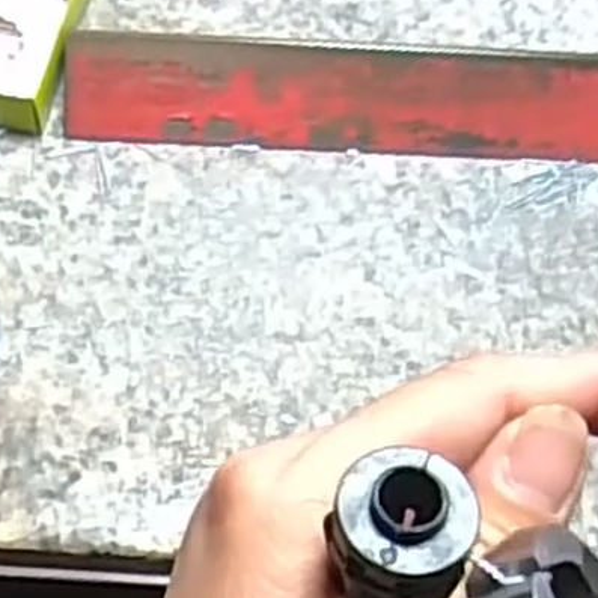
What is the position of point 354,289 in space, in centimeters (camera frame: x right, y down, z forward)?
(1.8, -0.3, 37.1)

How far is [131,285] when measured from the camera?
0.364 metres

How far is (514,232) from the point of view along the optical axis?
0.389 meters

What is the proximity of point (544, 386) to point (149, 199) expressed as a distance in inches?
8.95

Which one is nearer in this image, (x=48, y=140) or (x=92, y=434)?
(x=92, y=434)

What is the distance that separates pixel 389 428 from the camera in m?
0.173

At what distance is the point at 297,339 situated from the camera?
0.361 meters

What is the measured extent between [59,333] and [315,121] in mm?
118

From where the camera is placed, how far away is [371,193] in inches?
15.40

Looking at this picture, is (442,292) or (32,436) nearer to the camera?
(32,436)

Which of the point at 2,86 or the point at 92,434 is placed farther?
the point at 2,86

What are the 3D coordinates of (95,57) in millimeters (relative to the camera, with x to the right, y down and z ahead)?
(-71, -84, 385)

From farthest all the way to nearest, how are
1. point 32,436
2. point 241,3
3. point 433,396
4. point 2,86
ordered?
1. point 241,3
2. point 2,86
3. point 32,436
4. point 433,396

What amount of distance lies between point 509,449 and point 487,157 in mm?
238

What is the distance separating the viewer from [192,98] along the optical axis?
39.0 cm

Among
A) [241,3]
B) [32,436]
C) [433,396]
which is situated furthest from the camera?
[241,3]

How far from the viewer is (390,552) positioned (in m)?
0.142

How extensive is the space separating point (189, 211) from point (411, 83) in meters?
0.090

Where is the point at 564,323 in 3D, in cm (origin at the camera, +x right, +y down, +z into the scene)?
(8.7, 0.8, 37.2)

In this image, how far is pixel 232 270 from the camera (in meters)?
0.371

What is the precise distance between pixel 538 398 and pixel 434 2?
0.965 feet

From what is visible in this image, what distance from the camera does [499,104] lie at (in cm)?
39.7

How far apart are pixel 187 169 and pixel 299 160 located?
0.131 feet
